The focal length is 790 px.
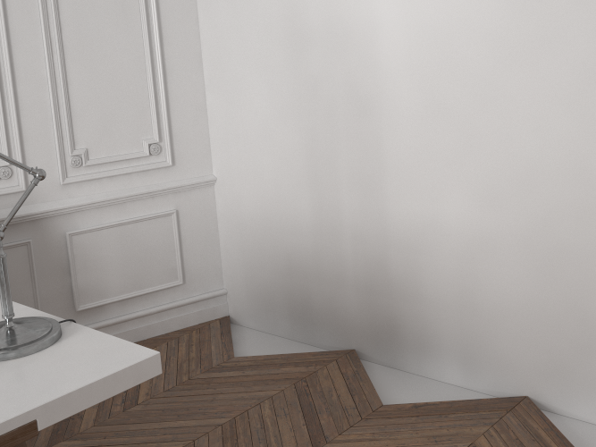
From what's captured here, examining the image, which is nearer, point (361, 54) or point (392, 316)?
point (361, 54)

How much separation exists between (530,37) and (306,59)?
1.12m

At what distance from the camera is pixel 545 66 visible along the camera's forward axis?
2.91 metres

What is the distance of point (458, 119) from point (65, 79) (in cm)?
190

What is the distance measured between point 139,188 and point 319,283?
1049 mm

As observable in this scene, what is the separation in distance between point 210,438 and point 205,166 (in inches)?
62.5

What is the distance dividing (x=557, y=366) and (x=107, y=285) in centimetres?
219

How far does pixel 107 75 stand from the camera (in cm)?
390

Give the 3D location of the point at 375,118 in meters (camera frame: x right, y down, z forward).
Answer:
(0.35, -0.47, 3.49)

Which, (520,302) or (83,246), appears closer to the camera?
(520,302)

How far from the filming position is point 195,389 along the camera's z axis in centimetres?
362

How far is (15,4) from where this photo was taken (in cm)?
360

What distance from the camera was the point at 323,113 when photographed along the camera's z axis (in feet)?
12.1

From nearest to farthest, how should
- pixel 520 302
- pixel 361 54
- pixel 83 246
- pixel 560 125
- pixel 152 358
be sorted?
pixel 152 358, pixel 560 125, pixel 520 302, pixel 361 54, pixel 83 246

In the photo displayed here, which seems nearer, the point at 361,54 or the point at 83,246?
the point at 361,54

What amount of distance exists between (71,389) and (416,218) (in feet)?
6.31

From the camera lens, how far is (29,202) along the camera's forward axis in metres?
3.81

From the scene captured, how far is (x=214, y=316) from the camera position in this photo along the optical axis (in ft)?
14.6

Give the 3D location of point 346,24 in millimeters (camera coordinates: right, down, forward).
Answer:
(217, -889, 3471)

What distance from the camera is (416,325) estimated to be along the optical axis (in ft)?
11.9

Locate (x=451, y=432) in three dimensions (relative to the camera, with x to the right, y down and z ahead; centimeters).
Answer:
(58, 78, 309)

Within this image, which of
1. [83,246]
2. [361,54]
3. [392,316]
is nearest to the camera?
[361,54]

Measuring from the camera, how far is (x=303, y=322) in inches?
161
